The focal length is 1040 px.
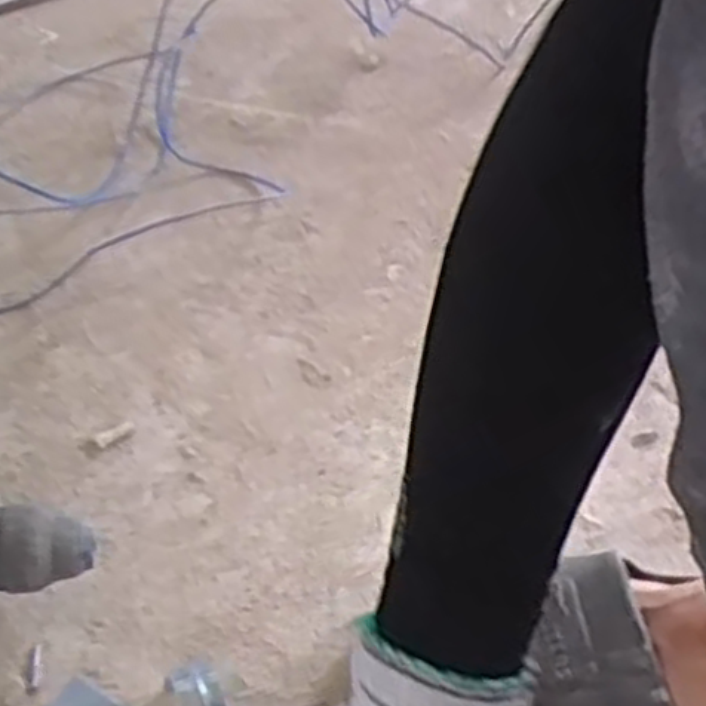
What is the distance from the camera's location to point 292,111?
3.030 ft

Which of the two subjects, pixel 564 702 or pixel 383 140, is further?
pixel 383 140

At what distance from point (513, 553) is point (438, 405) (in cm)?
6.6

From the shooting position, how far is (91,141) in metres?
0.881

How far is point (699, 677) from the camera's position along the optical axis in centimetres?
50.6

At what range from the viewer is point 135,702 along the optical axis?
536 mm

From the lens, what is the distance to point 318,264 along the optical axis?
79.4cm

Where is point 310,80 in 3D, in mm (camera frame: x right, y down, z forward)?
(-41, -241, 967)

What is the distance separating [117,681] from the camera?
54.2 cm

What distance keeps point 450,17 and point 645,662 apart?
721 millimetres

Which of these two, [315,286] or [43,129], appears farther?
[43,129]

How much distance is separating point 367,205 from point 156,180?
16.8 cm

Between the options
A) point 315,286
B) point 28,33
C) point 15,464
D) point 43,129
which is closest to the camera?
point 15,464

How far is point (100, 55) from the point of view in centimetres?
96.3

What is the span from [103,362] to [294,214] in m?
0.213

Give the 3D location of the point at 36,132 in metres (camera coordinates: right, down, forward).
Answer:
(-0.270, -0.187, 0.881)

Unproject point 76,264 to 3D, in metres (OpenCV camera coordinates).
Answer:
(-0.202, -0.065, 0.749)

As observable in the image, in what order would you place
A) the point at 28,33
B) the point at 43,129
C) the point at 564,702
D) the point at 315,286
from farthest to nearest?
the point at 28,33 → the point at 43,129 → the point at 315,286 → the point at 564,702

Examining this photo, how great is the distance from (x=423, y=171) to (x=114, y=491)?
37.5 cm

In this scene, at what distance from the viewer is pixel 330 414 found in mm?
686

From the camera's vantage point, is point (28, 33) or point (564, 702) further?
point (28, 33)

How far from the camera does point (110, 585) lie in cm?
58.3

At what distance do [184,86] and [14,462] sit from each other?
439 millimetres
